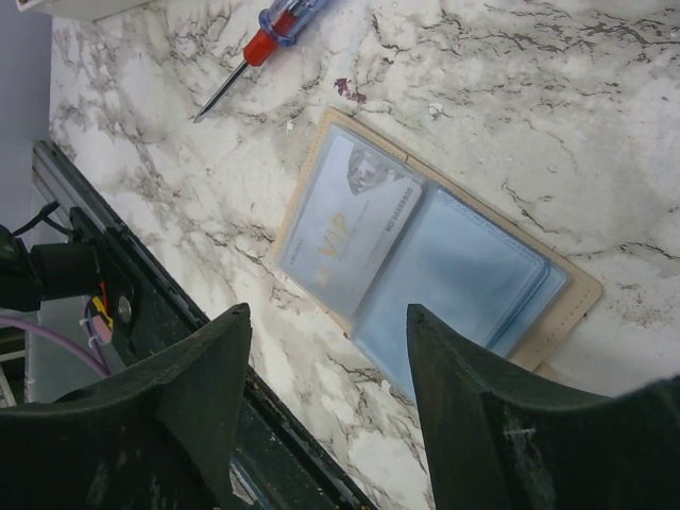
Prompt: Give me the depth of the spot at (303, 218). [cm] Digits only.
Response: 23.6

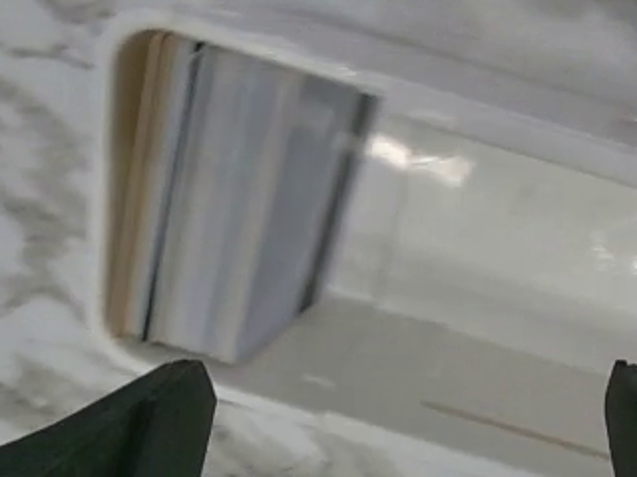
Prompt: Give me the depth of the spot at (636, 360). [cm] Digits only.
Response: 24.1

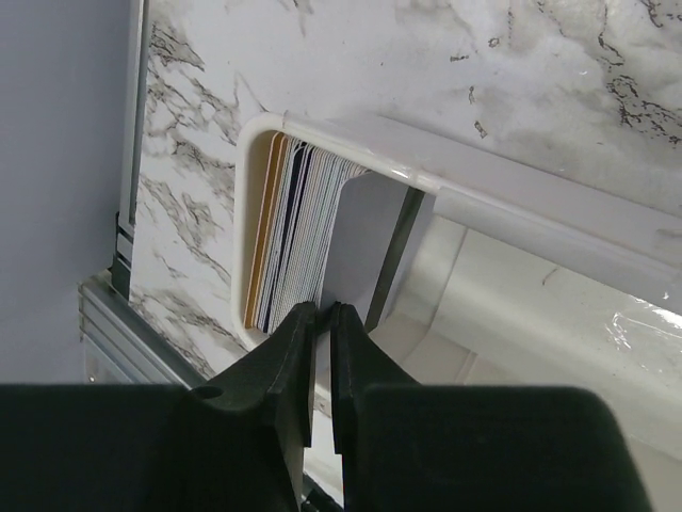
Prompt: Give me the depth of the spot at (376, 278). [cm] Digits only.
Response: 16.9

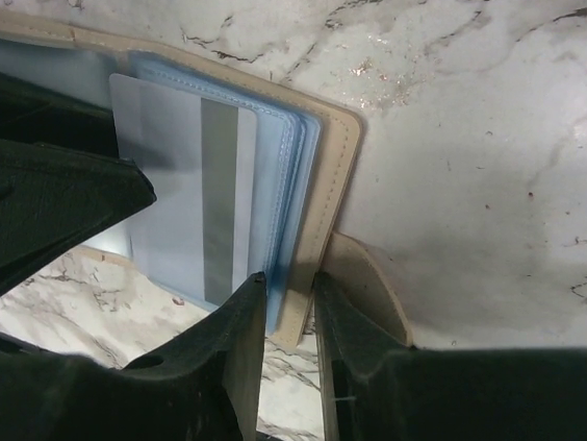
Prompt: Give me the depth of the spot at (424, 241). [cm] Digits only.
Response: 12.4

